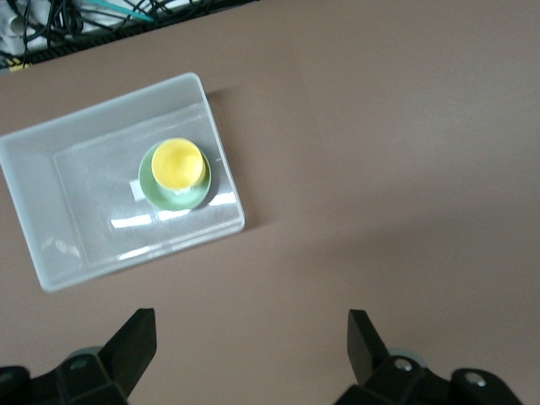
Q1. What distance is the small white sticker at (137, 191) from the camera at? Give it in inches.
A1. 22.9 in

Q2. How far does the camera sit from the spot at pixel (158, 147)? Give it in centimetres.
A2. 53.7 cm

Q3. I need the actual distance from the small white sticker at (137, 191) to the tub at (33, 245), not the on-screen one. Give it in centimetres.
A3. 17.5 cm

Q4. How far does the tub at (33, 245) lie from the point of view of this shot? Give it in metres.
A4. 0.497 m

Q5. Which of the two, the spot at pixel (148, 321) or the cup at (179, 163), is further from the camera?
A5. The cup at (179, 163)

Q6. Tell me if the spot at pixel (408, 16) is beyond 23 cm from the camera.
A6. Yes

